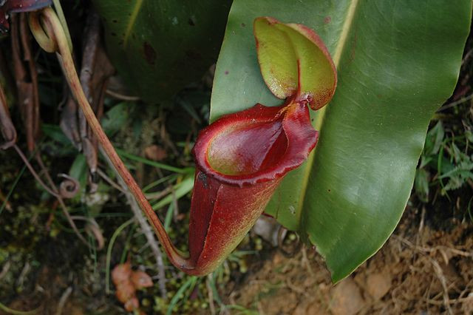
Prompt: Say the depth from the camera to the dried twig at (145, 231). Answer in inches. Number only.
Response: 26.7

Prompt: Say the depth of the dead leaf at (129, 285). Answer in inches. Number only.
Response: 28.2

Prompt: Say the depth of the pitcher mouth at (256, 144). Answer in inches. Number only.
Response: 18.7

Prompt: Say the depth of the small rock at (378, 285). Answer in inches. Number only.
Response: 25.5

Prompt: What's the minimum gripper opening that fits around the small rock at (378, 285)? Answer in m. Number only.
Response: 0.024

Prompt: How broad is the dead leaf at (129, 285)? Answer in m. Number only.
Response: 0.038

